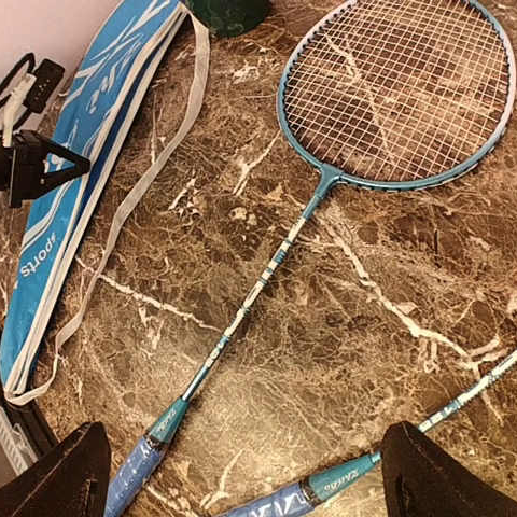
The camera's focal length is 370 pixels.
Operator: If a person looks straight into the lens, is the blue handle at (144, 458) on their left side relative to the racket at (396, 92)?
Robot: no
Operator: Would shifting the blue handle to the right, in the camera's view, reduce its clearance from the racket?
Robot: yes
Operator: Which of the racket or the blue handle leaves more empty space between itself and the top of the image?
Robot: the blue handle
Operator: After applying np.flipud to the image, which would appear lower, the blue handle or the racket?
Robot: the racket
